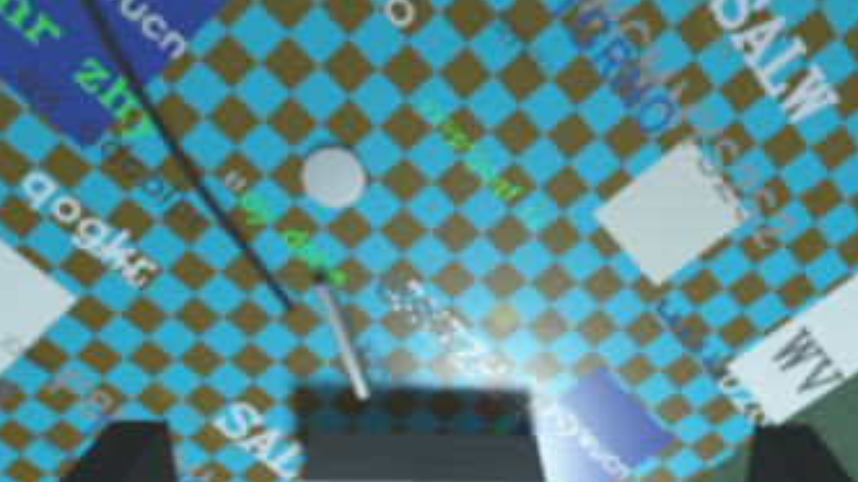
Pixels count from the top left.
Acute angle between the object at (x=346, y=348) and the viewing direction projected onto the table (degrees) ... 17°
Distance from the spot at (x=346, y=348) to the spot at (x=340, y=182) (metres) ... 0.06 m
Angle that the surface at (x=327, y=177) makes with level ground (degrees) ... 0°
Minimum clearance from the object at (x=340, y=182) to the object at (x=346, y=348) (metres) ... 0.03 m
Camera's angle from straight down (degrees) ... 24°
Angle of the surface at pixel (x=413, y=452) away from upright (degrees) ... 0°
